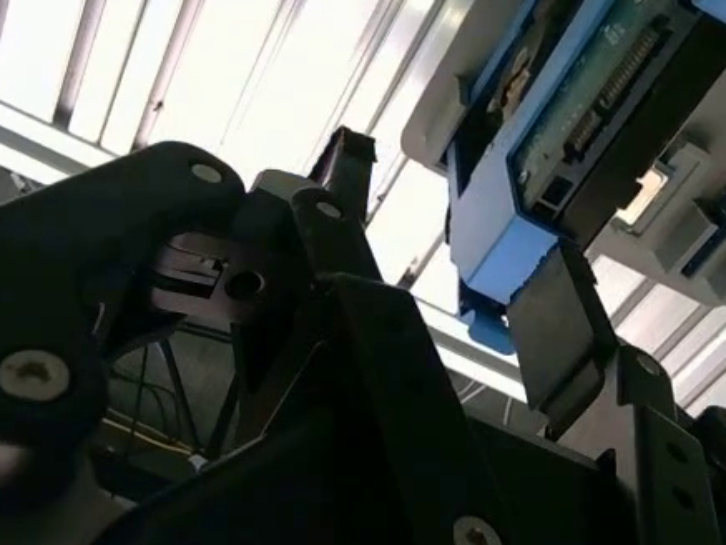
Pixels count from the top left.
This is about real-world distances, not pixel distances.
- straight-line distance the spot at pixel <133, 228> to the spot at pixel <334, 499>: 4.4 centimetres
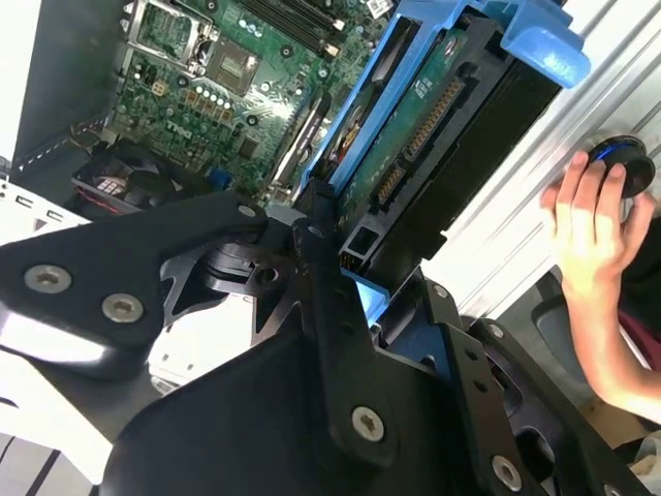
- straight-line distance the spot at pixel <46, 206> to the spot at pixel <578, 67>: 33.1 centimetres
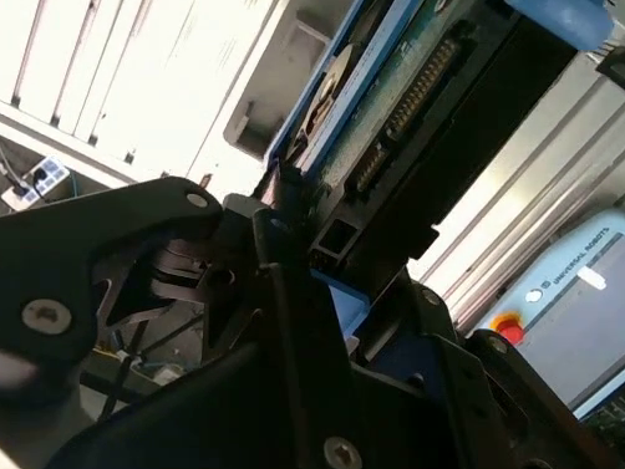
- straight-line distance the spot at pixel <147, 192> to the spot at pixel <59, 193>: 151.1 centimetres
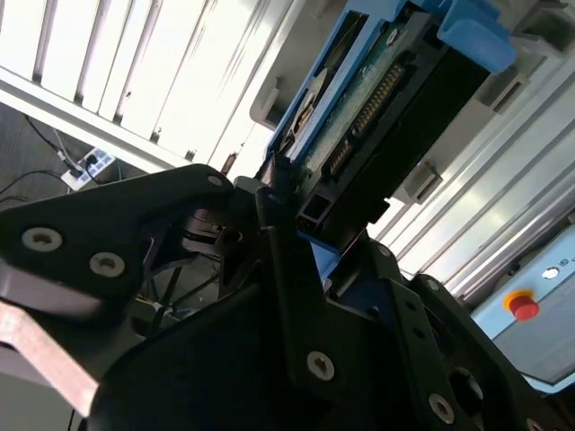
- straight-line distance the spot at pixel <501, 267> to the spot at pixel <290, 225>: 44.8 centimetres
